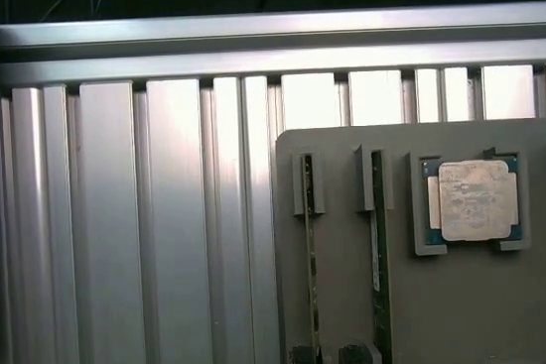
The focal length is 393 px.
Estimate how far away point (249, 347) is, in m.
0.23
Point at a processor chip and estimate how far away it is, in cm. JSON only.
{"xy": [473, 202], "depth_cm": 21.0}
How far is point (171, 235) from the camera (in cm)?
23.0
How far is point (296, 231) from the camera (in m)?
0.23
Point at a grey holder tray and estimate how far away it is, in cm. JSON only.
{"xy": [342, 310], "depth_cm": 22.3}
